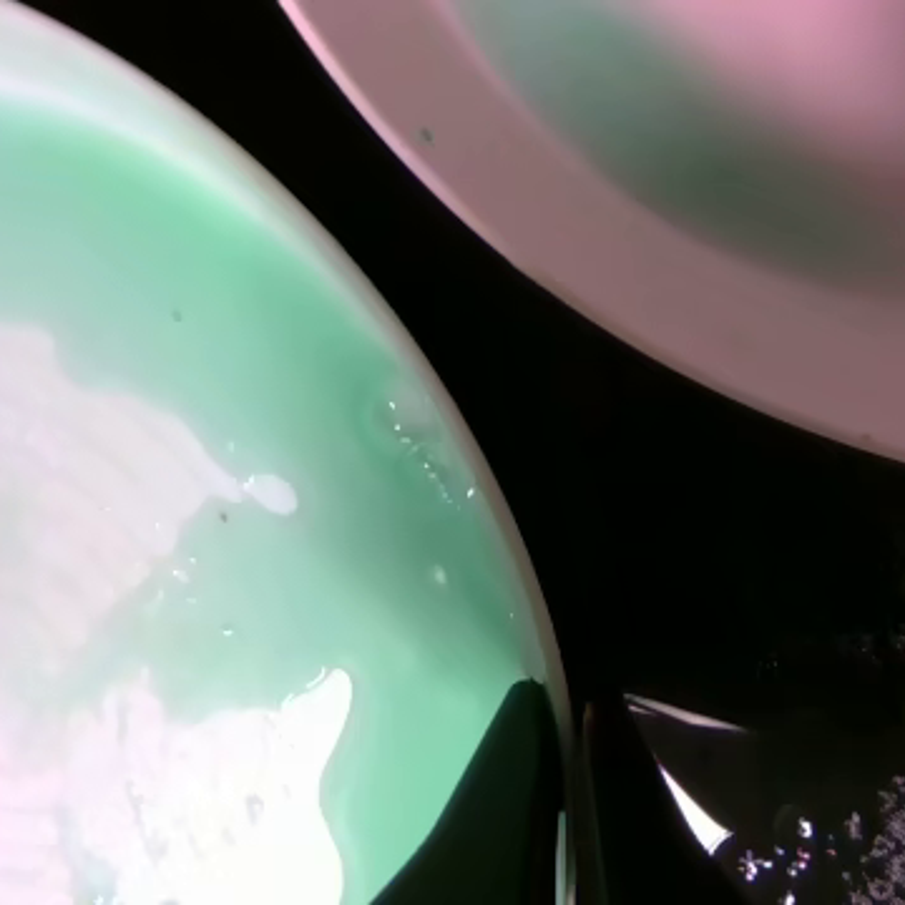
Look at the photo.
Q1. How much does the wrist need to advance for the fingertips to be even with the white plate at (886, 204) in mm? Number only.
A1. 14

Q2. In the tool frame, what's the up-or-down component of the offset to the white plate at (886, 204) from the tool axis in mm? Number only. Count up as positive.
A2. 59

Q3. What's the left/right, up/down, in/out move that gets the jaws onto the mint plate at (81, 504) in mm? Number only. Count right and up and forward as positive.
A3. (-65, 17, 27)

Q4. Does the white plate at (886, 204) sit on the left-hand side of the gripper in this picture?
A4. no

